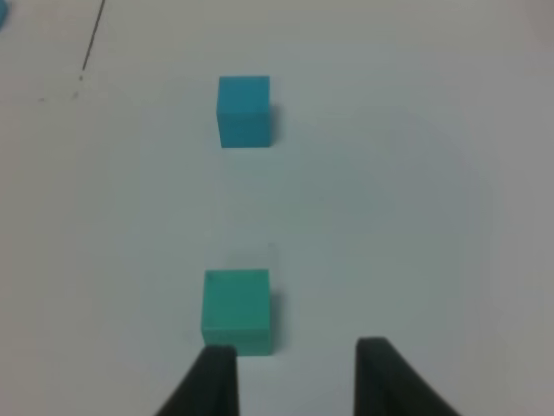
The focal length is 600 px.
line length pixel [149, 212] to the blue cube at [243, 109] = 0.10 m
viewer distance to pixel [546, 337] = 0.38 m
